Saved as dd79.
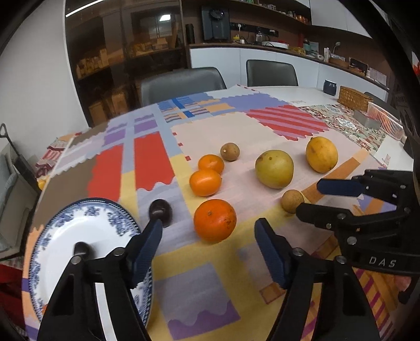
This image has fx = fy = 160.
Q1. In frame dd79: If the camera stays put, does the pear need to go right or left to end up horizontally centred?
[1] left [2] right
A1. 1

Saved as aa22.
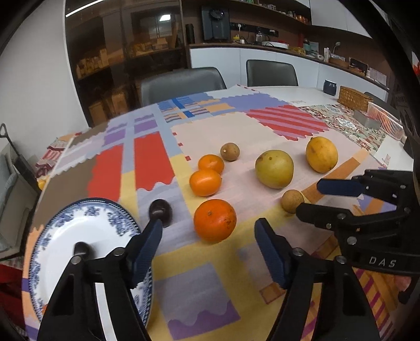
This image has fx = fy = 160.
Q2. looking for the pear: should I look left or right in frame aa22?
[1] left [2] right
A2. 2

